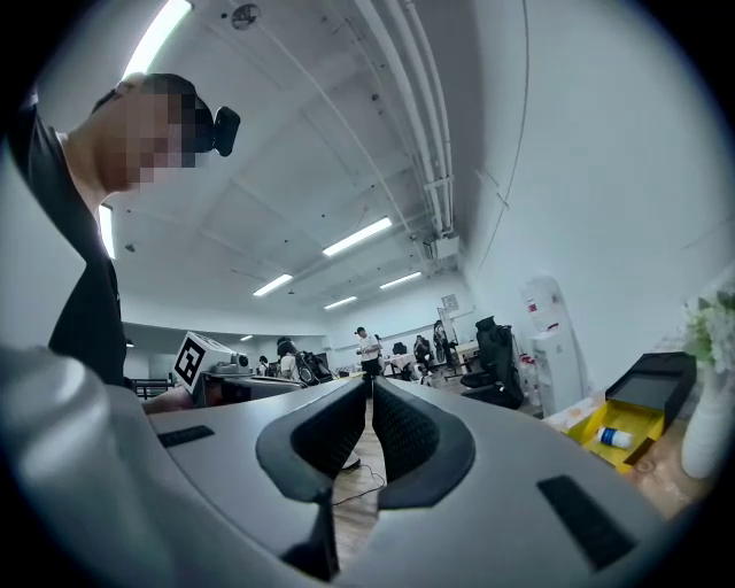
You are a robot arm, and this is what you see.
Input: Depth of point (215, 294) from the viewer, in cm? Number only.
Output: 382.2
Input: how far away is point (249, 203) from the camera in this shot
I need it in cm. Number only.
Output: 247.3
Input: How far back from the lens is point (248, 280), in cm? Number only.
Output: 440.5
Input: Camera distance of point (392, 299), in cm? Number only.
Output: 553.9
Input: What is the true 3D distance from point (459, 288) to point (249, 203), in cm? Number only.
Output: 569.1
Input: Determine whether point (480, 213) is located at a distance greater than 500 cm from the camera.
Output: No.
